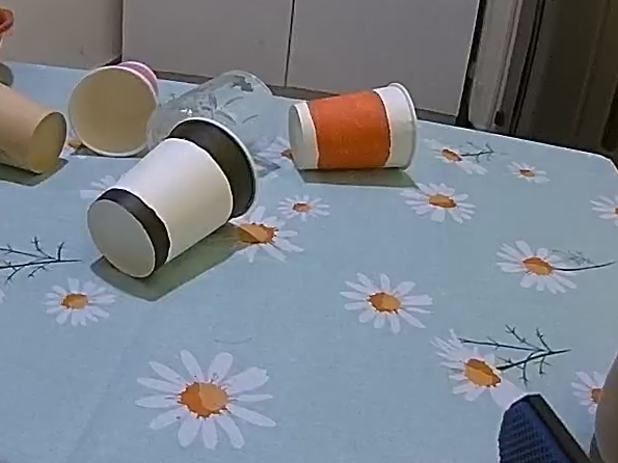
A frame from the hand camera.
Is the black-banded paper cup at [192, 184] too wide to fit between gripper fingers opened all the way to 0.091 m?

No

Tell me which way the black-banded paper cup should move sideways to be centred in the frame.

right

